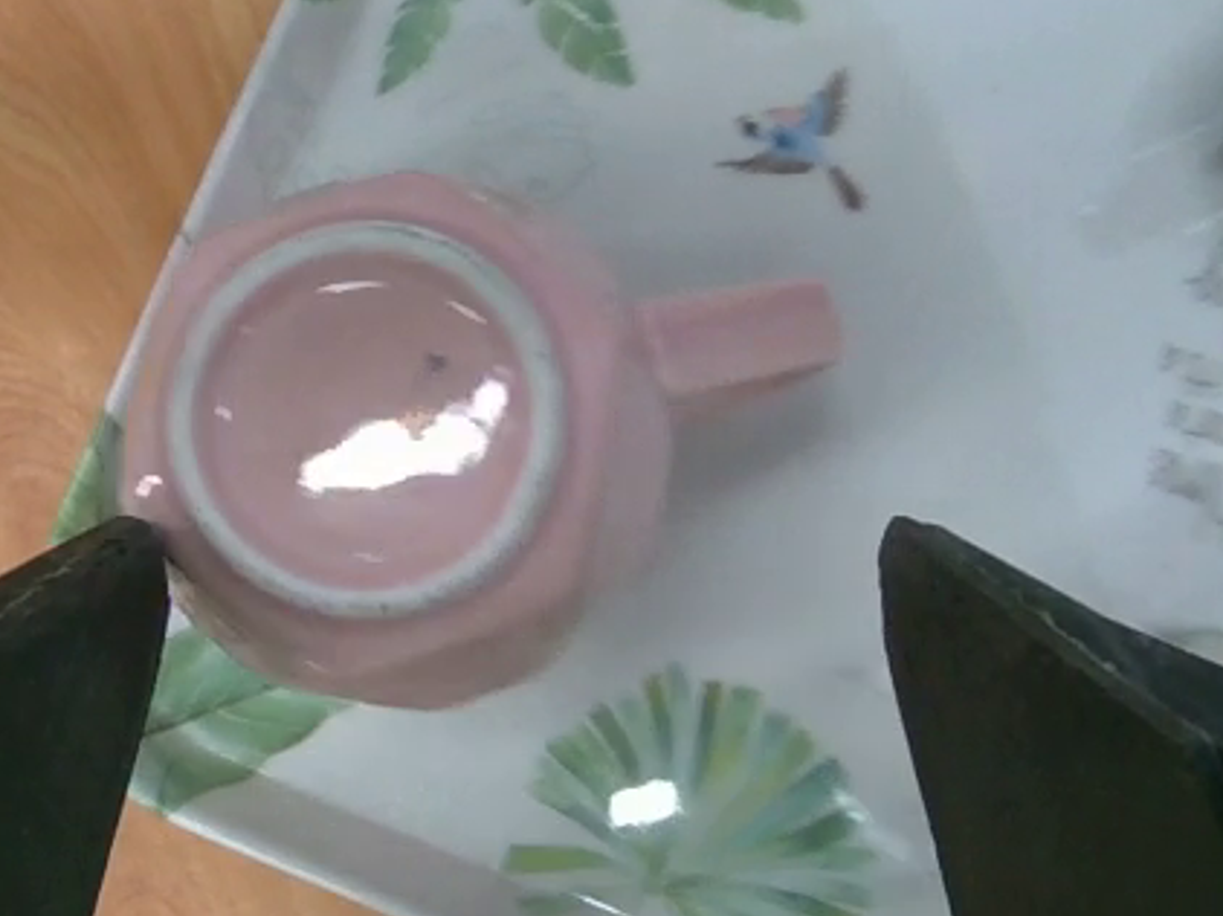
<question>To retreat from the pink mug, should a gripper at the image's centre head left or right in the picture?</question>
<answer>right</answer>
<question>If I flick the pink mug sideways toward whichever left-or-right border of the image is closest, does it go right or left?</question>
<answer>left</answer>
